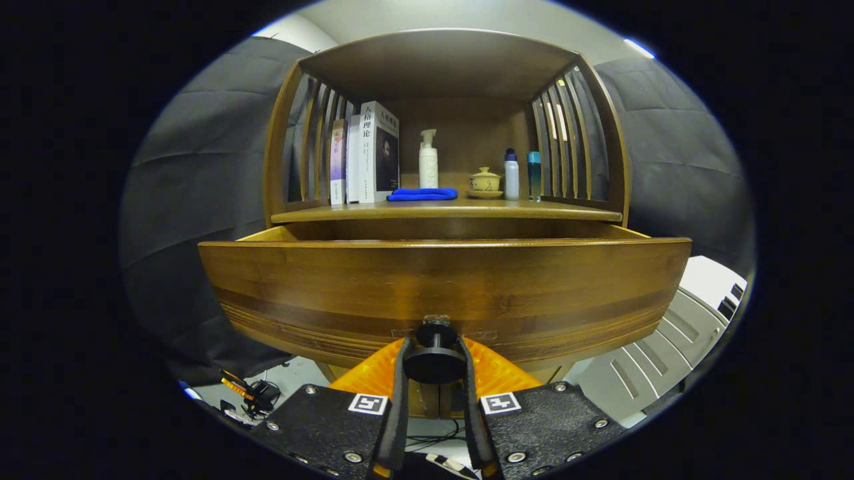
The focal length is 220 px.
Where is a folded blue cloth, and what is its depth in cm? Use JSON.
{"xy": [422, 195], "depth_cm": 43.1}
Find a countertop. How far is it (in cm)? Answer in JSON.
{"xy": [574, 212], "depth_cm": 23.8}
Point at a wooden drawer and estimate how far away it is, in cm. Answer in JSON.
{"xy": [440, 286], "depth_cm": 12.9}
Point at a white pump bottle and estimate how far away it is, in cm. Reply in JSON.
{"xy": [427, 160], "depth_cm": 45.7}
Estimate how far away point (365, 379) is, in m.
0.083
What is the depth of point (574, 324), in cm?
13.4
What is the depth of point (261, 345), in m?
0.734
